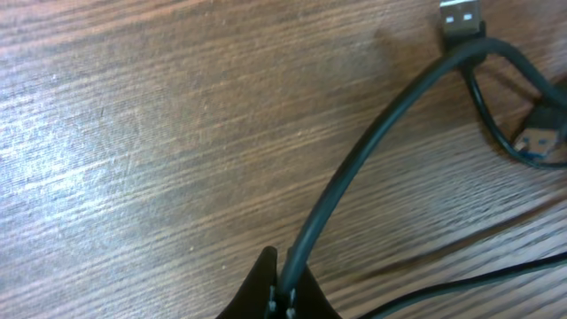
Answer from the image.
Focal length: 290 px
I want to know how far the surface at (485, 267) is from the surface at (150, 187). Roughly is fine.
Approximately 16 centimeters.
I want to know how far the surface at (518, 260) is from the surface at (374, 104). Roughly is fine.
Approximately 11 centimeters.
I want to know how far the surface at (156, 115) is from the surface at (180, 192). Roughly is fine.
Approximately 3 centimeters.
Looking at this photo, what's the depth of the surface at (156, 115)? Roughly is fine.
About 11 centimeters from the camera.
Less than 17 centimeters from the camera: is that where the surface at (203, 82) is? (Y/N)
Y
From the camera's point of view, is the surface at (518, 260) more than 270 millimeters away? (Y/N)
N
